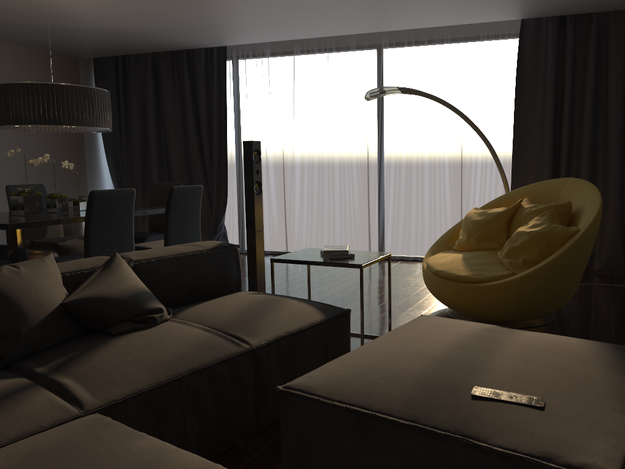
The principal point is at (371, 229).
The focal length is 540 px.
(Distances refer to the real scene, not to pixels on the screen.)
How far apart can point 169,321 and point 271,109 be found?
15.3 feet

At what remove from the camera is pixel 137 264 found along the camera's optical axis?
259cm

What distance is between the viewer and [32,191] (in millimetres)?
4008

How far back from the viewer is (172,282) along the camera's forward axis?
2707 mm

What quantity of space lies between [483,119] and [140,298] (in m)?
4.50

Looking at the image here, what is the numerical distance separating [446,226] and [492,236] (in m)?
2.05

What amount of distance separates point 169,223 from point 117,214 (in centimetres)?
51

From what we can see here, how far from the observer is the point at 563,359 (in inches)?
72.9

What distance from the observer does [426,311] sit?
4.10 metres

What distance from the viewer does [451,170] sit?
6.04m

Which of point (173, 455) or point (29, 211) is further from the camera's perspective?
point (29, 211)

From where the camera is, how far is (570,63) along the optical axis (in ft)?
17.0

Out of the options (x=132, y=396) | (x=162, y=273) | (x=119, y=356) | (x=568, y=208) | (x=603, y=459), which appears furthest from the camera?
(x=568, y=208)

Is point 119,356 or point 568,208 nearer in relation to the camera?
point 119,356

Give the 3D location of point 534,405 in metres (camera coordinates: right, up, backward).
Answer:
(0.46, -0.50, -1.51)

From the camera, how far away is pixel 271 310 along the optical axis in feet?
8.26

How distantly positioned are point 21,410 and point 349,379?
3.13 ft

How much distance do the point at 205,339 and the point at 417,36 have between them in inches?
189

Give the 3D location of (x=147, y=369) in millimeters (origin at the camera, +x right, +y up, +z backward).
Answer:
(-770, -482, -1843)

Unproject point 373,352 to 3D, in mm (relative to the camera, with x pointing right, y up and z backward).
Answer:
(6, -457, -1997)

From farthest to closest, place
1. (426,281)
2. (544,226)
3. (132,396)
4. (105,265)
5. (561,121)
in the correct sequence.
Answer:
(561,121), (426,281), (544,226), (105,265), (132,396)

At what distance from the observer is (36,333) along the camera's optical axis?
193cm

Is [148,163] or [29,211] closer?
[29,211]
